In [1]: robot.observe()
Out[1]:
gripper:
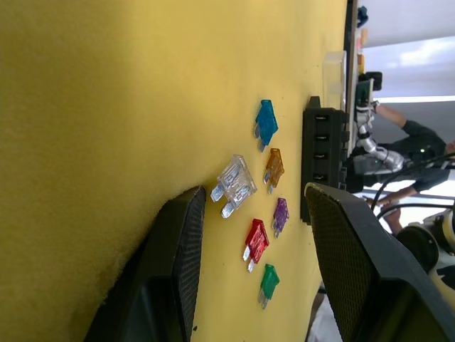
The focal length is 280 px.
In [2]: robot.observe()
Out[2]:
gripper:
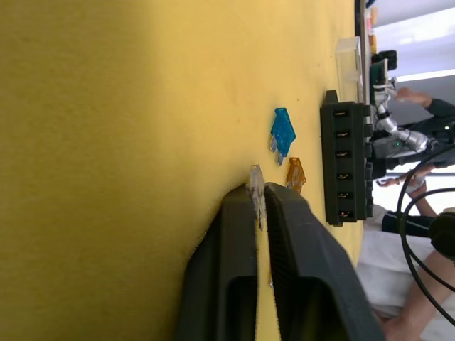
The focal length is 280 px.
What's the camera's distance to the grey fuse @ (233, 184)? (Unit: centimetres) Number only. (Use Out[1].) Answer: 11.1
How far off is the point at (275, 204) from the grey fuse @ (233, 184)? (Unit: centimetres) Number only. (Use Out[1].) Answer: 7.4
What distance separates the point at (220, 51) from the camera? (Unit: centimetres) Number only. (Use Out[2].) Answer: 8.5
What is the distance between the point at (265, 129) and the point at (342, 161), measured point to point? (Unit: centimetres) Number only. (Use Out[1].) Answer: 12.0
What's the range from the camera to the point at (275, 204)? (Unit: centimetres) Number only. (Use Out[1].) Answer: 17.7
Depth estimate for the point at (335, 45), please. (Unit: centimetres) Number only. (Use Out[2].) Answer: 28.6
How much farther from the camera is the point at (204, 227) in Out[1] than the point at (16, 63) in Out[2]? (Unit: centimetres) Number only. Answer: 6.0
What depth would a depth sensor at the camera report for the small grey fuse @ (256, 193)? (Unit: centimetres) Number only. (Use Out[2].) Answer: 9.0
